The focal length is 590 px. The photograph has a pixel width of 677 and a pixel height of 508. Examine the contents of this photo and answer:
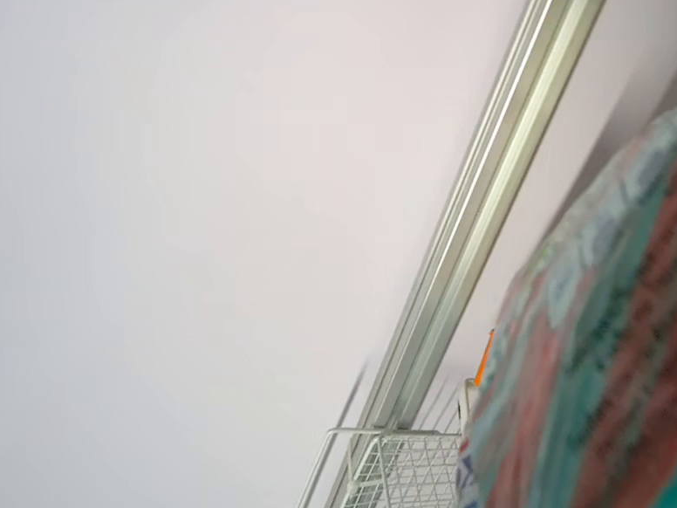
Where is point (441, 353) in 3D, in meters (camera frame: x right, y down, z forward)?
(0.075, 0.065, 0.424)

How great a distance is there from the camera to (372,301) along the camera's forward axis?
440 millimetres

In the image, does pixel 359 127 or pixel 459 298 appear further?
pixel 459 298

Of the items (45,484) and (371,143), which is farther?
(45,484)

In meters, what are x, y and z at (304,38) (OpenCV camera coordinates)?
(-0.016, -0.109, 0.325)

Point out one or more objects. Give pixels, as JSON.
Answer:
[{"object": "teal snack packet", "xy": [674, 312]}]

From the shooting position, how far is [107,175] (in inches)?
15.02

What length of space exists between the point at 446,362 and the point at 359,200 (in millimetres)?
150

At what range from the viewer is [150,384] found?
48.8cm

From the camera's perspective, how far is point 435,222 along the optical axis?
1.295 ft

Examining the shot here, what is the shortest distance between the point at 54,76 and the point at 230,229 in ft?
0.383

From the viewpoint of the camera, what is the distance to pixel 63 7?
0.324 metres

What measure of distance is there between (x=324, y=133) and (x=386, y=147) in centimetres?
3.7

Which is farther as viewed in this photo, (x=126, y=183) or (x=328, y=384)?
(x=328, y=384)

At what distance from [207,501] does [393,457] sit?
0.172 m

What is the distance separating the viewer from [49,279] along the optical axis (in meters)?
0.427

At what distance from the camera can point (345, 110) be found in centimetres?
34.9

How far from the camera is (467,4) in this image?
1.002 ft
